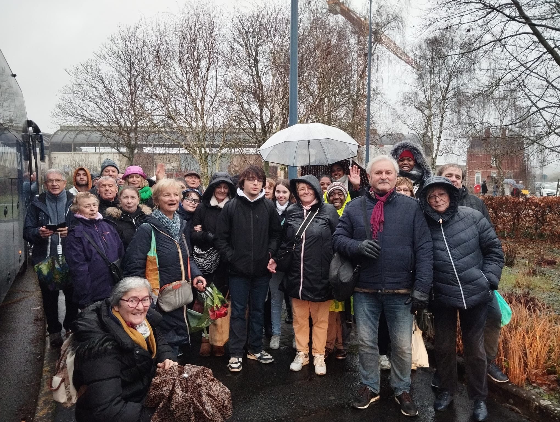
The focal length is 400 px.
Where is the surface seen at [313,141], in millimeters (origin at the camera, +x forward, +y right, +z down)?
(5773, 481, -1008)

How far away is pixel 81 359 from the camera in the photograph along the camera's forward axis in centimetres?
217

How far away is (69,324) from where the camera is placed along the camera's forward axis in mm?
4840

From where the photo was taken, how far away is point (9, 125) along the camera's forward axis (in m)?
6.68

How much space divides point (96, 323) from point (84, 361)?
223 millimetres

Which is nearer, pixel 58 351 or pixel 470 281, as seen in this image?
pixel 470 281

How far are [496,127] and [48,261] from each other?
29.3 ft

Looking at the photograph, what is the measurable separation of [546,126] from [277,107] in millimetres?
9256

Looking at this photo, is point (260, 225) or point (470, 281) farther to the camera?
point (260, 225)

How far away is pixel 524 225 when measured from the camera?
10.2m

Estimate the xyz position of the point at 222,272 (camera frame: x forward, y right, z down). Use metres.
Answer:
(4.58, -0.66, 0.71)

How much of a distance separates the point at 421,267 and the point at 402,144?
1.94m

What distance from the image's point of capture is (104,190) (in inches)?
180

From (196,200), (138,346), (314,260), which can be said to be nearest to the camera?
(138,346)

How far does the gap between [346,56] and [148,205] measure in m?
14.2

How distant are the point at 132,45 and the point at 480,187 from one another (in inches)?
1307

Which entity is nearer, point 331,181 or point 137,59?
point 331,181

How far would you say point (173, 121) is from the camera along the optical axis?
16578 mm

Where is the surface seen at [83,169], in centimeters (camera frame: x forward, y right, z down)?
(505, -250, -53)

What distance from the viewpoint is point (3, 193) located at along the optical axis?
591cm

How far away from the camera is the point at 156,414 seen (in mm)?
2219

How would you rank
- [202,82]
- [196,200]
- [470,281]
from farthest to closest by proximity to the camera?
[202,82], [196,200], [470,281]

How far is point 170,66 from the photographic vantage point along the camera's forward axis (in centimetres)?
1573
